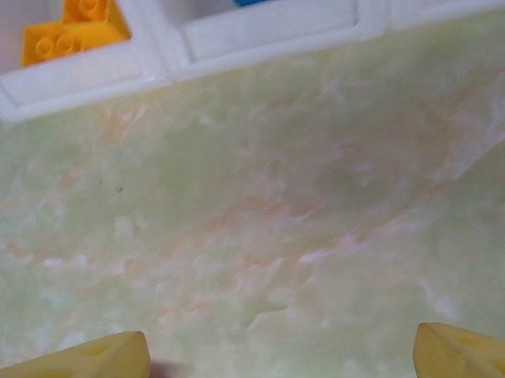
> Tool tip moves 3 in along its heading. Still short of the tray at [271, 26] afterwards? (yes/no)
yes
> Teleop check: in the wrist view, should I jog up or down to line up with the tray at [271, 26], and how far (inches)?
3.1 in up
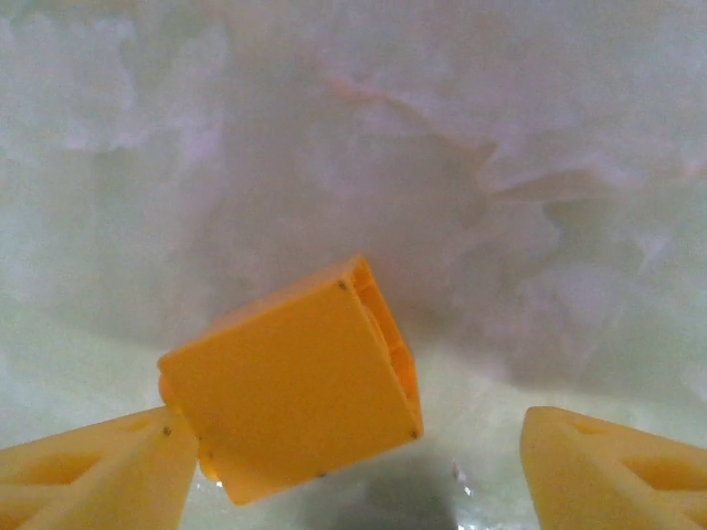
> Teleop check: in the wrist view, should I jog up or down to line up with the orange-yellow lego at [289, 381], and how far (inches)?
0.5 in up
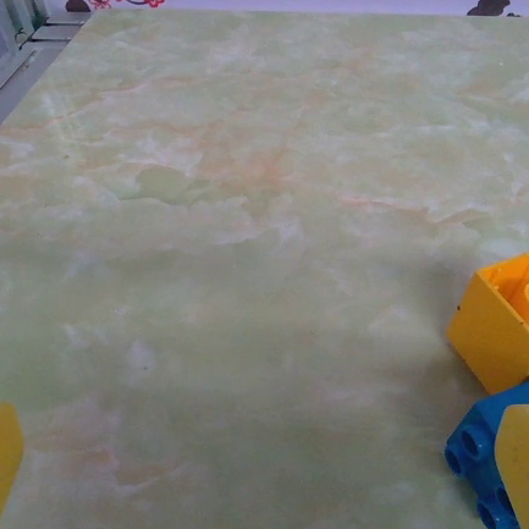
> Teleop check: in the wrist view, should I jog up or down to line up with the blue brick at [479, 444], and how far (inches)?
1.5 in down
